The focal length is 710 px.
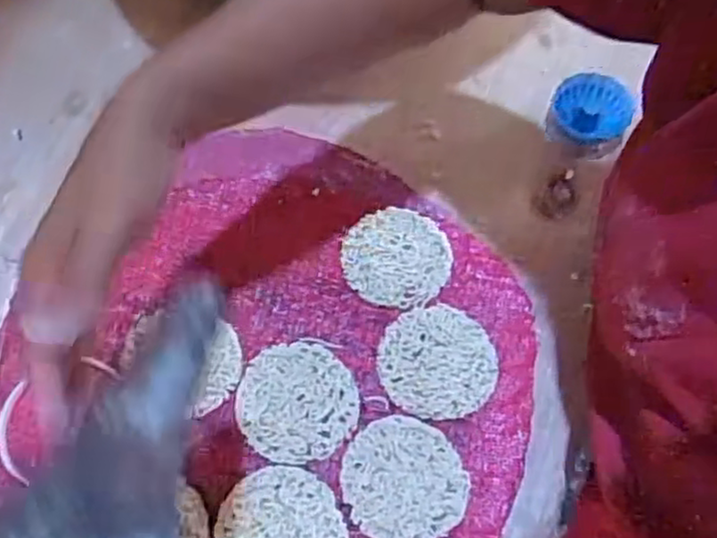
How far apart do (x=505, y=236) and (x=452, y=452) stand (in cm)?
17.1

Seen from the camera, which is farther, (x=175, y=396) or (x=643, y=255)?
(x=643, y=255)

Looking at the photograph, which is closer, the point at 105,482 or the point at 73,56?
the point at 105,482

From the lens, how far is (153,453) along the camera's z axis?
9.05 inches

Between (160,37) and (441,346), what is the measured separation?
1.208ft

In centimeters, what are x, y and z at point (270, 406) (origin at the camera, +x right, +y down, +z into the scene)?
(-5.9, 9.1, 46.9)

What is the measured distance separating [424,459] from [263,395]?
0.372 ft

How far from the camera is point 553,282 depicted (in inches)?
20.66

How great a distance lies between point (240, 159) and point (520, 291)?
0.770ft

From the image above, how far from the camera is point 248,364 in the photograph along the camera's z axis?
1.584ft

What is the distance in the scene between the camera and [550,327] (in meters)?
0.504

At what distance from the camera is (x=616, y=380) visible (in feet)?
1.584

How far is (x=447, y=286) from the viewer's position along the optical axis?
516 millimetres

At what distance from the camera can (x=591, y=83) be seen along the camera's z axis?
1.885 ft

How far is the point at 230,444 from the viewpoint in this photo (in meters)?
0.462

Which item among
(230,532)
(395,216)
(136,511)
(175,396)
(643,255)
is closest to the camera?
(136,511)

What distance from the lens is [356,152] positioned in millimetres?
566

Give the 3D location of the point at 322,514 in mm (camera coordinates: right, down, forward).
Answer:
(-22, 153, 442)

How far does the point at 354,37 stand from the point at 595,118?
27.1 centimetres

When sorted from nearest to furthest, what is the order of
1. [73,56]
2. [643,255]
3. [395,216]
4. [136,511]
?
[136,511] → [643,255] → [395,216] → [73,56]

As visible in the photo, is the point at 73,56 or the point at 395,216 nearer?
the point at 395,216

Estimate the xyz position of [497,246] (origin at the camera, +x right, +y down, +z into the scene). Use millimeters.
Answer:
(104, -17, 538)

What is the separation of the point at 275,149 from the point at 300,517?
10.89 inches
